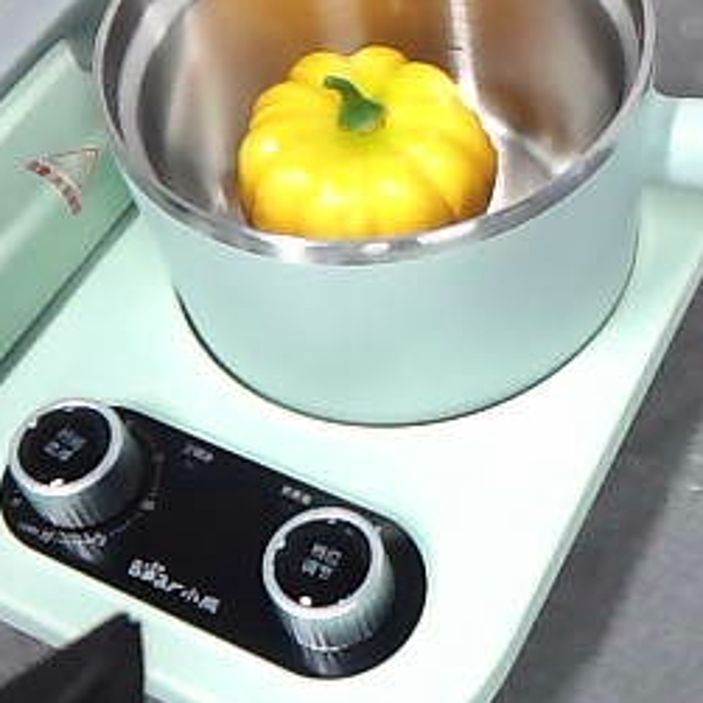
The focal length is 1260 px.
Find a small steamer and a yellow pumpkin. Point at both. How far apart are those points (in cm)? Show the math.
Small steamer: at (382, 295), depth ~ 32.4 cm
Yellow pumpkin: at (365, 144), depth ~ 37.6 cm
Offset in the image plane ~ 4.8 cm
Depth offset = 37.6 - 32.4 = 5.2 cm
Total distance = sqrt(offset in the image plane**2 + depth offset**2) = sqrt(4.8**2 + 5.2**2) = 7.1 cm
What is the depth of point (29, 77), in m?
0.394
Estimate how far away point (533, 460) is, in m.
0.368
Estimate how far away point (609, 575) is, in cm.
40.5
